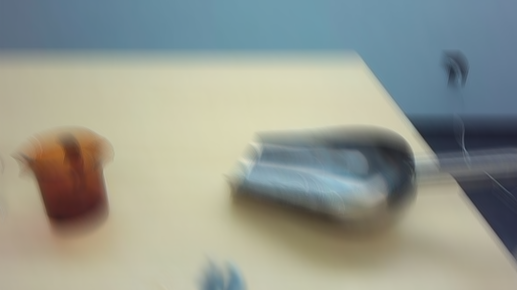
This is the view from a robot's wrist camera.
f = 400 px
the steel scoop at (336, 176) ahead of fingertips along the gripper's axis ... 25.2 cm
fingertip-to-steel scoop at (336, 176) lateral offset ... right 7.8 cm
